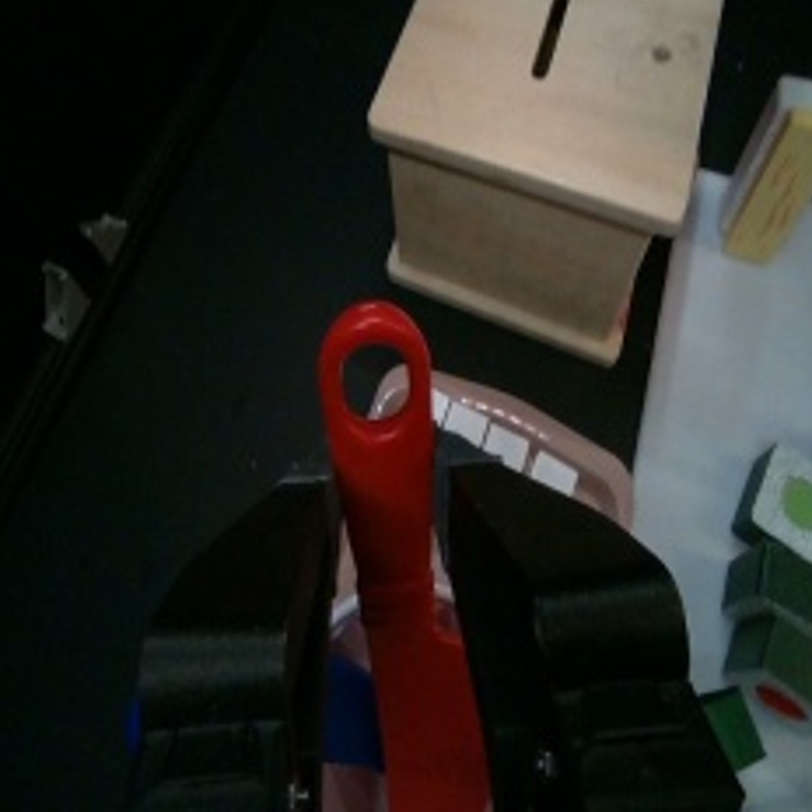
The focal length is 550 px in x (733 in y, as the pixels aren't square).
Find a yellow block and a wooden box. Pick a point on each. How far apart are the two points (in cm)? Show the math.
Yellow block: at (785, 183), depth ≈ 28.2 cm
Wooden box: at (537, 110), depth ≈ 24.9 cm
Gap in the image plane ≈ 14.0 cm
Depth gap = 28.2 − 24.9 = 3.3 cm
Total distance = √(gap in the image plane² + depth gap²) = √(14.0² + 3.3²) = 14.4 cm
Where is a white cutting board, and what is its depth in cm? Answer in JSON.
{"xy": [736, 355], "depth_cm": 30.2}
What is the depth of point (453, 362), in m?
0.324
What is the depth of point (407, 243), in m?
0.323
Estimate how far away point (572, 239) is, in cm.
26.1
